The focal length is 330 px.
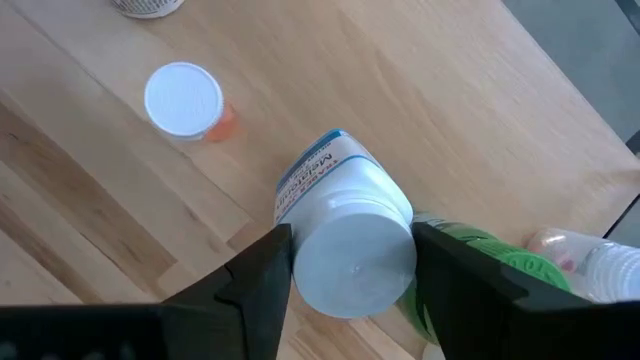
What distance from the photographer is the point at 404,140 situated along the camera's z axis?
0.184m

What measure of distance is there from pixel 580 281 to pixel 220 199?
27.8 centimetres

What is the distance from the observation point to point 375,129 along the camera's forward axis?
0.592ft

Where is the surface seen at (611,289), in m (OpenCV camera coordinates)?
(0.133, 0.051, 0.150)

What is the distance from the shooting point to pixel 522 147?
198mm

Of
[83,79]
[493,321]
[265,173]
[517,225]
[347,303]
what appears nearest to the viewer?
[493,321]

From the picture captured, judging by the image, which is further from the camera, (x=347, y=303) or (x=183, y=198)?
(x=183, y=198)

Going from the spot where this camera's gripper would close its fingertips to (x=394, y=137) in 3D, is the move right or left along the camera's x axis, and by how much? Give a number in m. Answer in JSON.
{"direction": "right", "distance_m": 0.028}

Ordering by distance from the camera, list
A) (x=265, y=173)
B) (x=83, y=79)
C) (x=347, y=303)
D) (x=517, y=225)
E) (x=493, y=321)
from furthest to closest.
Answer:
1. (x=83, y=79)
2. (x=517, y=225)
3. (x=265, y=173)
4. (x=347, y=303)
5. (x=493, y=321)

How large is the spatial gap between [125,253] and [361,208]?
0.976 ft

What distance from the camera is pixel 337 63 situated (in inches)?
6.88

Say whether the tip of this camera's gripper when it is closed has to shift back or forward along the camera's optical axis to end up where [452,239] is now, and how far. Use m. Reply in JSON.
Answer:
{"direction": "back", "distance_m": 0.019}

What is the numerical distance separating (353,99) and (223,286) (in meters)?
0.135

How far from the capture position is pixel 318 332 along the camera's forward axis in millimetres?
334

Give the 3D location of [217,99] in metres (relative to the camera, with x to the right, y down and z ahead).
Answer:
(-0.039, -0.029, 0.116)

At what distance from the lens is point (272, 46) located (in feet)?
0.561

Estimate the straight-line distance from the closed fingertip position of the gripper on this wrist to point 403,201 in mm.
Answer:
19

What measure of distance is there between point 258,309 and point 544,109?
20.8 centimetres

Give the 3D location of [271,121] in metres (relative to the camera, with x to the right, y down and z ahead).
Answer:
(-0.030, -0.032, 0.175)

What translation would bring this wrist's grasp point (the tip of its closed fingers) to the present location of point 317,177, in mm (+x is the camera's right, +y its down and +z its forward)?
(-14, -19, 4)

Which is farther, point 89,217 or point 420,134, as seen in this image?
point 89,217

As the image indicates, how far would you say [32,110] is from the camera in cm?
28.5

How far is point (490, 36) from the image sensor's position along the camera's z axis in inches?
7.30

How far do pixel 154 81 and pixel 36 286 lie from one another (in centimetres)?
30.5

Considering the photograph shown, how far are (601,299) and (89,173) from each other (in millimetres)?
382

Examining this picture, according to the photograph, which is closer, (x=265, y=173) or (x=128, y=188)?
(x=265, y=173)

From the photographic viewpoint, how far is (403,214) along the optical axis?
0.346 feet
